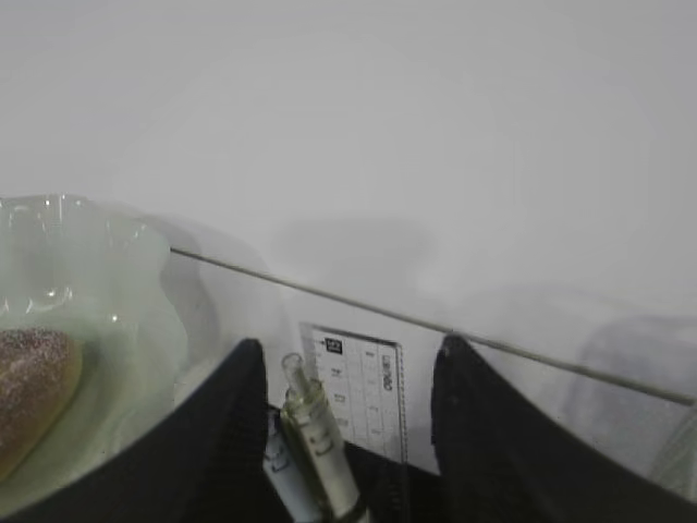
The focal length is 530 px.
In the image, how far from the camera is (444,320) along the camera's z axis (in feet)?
1.00

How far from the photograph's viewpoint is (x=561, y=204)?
344 millimetres

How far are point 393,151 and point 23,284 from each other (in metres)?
0.26

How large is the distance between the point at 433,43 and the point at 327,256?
0.755 feet

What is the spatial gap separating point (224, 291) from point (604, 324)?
0.22 metres

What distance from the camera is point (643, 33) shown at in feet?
1.42

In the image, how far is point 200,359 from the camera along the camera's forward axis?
0.31 m

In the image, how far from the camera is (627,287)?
0.30 meters

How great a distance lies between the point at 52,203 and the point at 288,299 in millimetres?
149

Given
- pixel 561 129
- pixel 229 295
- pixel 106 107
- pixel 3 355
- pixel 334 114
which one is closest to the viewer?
pixel 3 355

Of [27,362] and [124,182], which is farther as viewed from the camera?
[124,182]

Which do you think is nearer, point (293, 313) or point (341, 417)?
point (341, 417)

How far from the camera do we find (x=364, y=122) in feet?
1.34

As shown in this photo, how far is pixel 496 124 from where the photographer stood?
392 millimetres

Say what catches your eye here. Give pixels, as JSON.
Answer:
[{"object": "clear marked ruler", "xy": [364, 385]}]

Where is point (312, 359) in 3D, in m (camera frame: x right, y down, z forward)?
(-0.011, 0.033, 0.148)

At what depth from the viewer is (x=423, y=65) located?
1.445 ft

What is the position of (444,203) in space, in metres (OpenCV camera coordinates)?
(0.063, -0.025, 0.355)
